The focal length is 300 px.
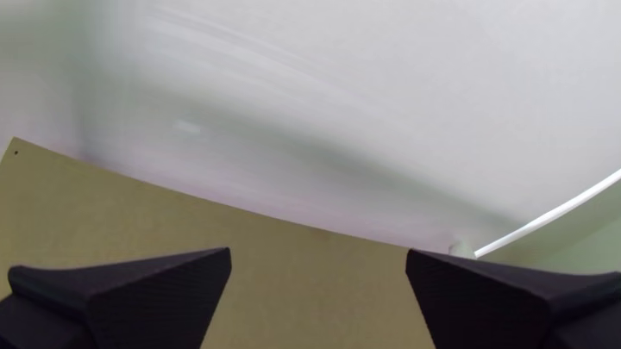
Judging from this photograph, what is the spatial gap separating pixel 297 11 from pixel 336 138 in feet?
0.690

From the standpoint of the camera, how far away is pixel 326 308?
47.7 cm

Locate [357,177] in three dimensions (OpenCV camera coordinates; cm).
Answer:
(8.5, 0.6, 53.3)

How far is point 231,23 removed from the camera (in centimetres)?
28.6

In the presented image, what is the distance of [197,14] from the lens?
0.887 feet

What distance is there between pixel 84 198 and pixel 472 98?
0.597m

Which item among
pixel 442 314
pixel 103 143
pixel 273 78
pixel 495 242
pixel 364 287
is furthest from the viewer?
pixel 495 242

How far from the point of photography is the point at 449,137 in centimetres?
45.6

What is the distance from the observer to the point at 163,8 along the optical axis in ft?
0.842

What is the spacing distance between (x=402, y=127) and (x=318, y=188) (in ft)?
0.645

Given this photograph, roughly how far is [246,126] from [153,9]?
0.697ft

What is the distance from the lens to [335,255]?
1.803ft

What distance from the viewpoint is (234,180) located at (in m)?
0.514

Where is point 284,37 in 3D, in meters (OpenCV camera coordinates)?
(-0.030, -0.153, 0.307)

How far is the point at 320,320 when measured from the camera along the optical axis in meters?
0.457

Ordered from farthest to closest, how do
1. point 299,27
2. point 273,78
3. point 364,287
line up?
point 364,287 → point 273,78 → point 299,27

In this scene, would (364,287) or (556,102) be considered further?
(364,287)

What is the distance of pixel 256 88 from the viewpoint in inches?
14.29

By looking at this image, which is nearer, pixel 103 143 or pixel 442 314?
pixel 442 314

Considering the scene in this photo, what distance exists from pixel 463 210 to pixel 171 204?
2.154 feet

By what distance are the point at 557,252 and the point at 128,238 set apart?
213.9cm

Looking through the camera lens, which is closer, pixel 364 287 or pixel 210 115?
pixel 210 115

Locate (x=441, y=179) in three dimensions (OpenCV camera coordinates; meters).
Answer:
(0.261, 0.009, 0.556)
